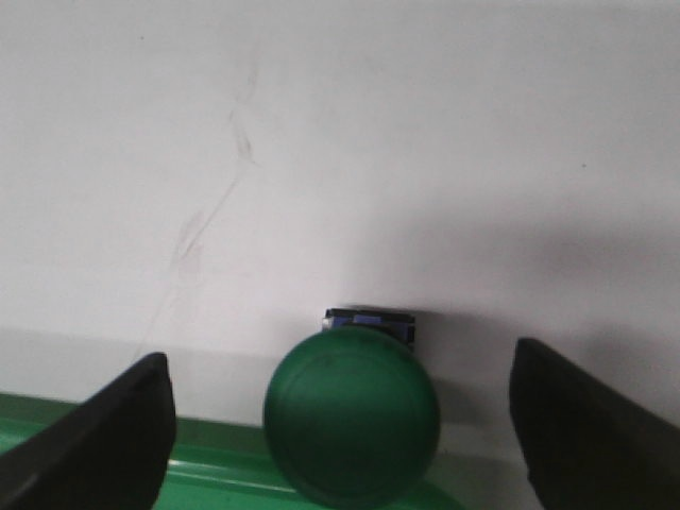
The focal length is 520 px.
my fingertips and the green button: how far apart? Measure in cm.

around 0.5 cm

